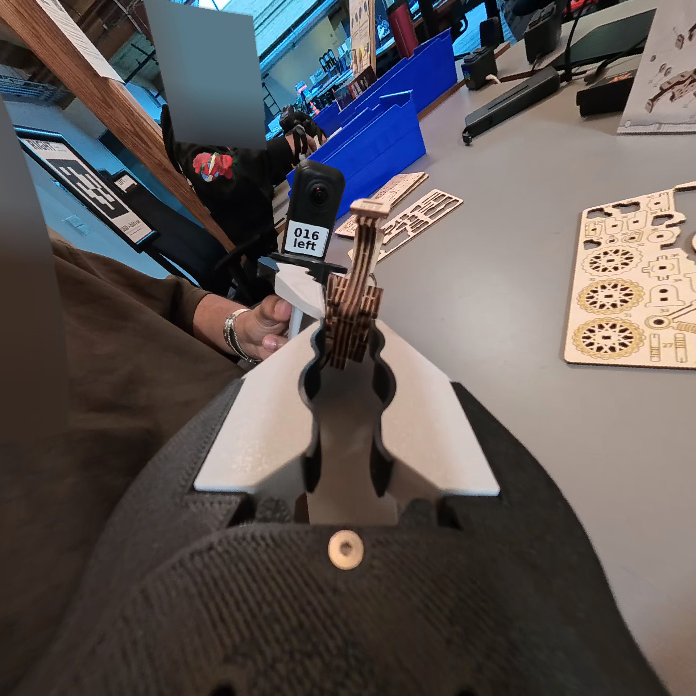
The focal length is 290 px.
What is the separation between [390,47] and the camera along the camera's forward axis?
10.241ft

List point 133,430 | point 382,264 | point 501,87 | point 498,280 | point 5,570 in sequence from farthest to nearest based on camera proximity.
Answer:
point 501,87 > point 382,264 > point 498,280 > point 133,430 > point 5,570

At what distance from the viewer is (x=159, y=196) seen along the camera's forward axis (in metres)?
4.441

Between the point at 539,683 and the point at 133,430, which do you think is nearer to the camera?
the point at 539,683

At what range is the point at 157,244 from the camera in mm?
1150

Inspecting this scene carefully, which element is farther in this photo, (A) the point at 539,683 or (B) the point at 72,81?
(B) the point at 72,81

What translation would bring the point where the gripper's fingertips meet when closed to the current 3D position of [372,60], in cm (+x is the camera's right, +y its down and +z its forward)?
(8.5, -96.4, 84.2)

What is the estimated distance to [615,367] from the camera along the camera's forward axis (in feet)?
0.572

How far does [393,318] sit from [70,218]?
466.0 cm

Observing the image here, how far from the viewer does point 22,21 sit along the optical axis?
1.239 m

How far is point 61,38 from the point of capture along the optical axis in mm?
1273

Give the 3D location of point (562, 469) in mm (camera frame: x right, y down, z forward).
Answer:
(117, 66, 159)

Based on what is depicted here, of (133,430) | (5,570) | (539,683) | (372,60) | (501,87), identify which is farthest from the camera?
(372,60)

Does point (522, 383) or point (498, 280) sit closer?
point (522, 383)

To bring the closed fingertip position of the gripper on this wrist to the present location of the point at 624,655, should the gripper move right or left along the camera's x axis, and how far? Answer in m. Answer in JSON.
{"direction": "right", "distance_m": 0.040}

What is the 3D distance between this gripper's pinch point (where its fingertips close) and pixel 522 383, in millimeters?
133

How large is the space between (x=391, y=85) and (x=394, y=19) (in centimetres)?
35.1

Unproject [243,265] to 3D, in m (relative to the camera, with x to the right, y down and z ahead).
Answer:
(-0.448, -0.353, 1.246)

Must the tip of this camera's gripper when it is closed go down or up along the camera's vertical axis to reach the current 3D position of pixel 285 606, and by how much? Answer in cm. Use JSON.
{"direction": "down", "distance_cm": 5.3}

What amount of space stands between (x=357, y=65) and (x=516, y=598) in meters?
1.571

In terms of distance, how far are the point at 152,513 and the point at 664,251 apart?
12.10 inches

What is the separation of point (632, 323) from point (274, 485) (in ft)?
0.757

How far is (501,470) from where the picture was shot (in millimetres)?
67

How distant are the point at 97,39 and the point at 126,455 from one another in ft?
21.106

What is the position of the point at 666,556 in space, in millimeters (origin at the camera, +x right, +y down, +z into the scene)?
(133, 87, 122)

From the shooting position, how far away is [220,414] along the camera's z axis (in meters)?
0.081

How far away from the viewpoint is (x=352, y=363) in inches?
12.22
